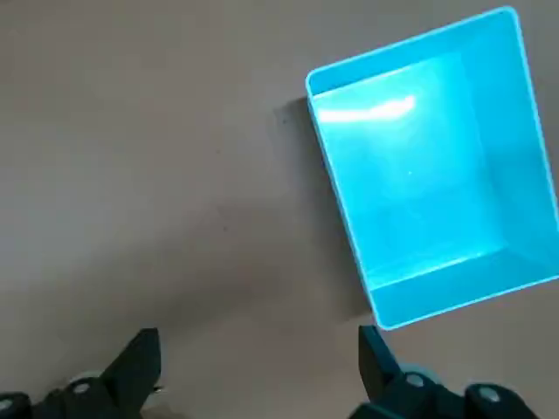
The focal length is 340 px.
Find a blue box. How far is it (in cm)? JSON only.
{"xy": [432, 166], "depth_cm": 48.2}
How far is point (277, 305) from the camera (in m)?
0.508
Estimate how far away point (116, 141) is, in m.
0.475
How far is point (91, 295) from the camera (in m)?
0.504
